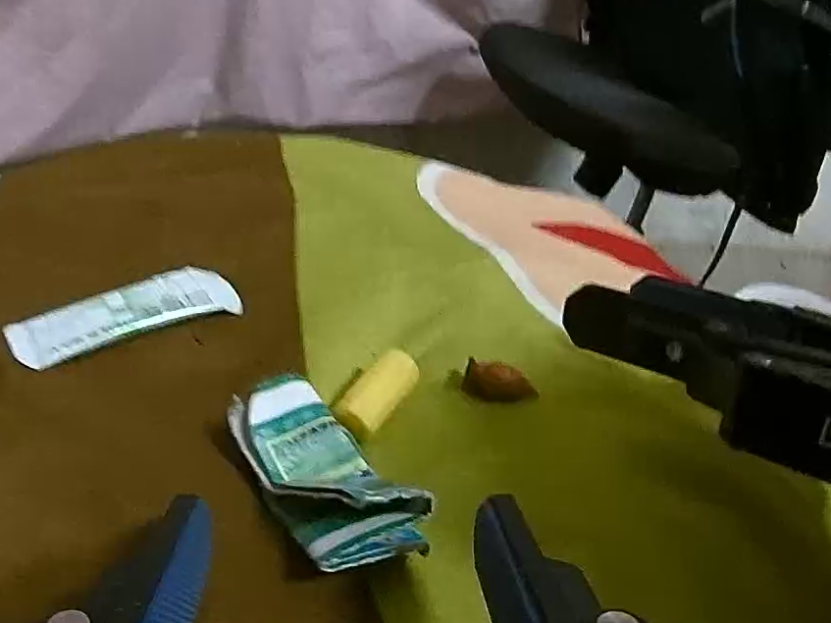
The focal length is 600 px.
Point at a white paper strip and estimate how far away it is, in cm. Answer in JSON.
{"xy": [125, 329], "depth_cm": 17.7}
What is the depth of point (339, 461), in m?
0.151
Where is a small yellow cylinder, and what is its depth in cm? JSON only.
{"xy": [380, 388], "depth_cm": 17.8}
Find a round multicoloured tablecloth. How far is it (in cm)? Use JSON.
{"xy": [100, 459], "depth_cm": 14.2}
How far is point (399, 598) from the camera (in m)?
0.125
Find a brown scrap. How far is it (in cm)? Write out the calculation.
Pixel: (497, 381)
Endpoints: (461, 377), (534, 387)
Apparent size = sqrt((534 - 461)^2 + (387 - 377)^2) = 74 px
Actual size ≈ 2.4 cm
Depth = focal length * actual size / apparent size = 600 * 2.4 / 74 = 19.5 cm
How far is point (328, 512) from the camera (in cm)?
13.2
